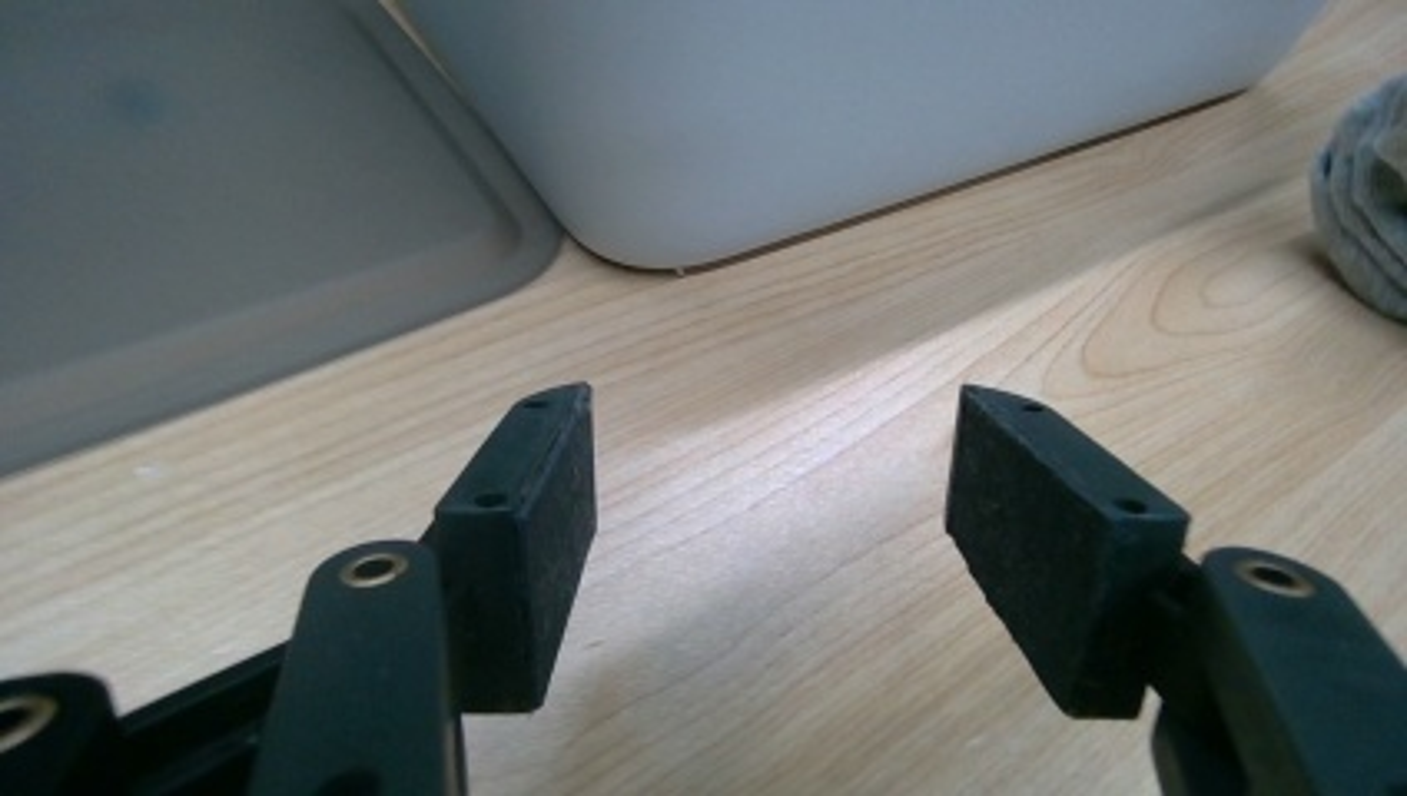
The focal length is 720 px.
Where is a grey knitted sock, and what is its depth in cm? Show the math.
Pixel: (1362, 167)
Edge pixels: (1358, 101), (1358, 296)
Size in pixels = 296 - 101 = 195 px
Physical size ≈ 5.0 cm
Depth = focal length * physical size / size in pixels = 720 * 5.0 / 195 = 18.5 cm
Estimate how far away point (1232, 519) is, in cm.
14.3
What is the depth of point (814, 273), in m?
0.185
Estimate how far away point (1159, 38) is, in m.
0.211
